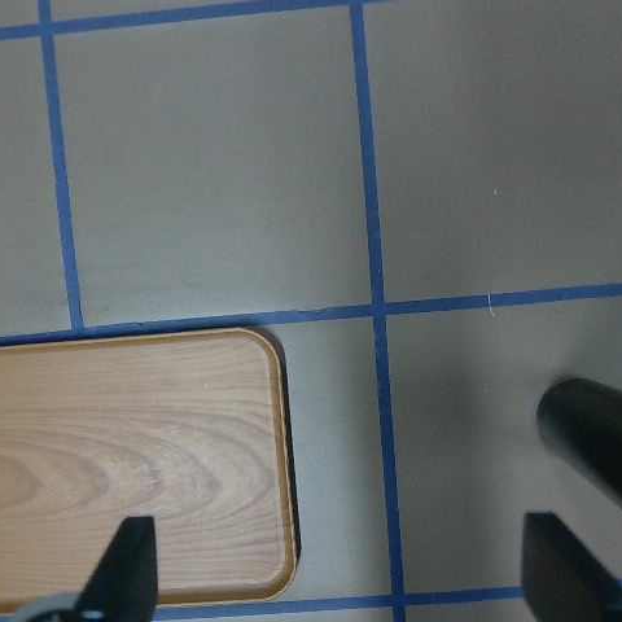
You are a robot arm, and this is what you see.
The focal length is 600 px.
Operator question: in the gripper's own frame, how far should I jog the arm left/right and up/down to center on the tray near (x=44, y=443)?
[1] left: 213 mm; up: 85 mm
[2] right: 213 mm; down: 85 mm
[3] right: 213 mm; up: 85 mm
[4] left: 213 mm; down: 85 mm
4
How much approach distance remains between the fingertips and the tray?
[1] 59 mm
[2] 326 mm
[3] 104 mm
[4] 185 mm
2
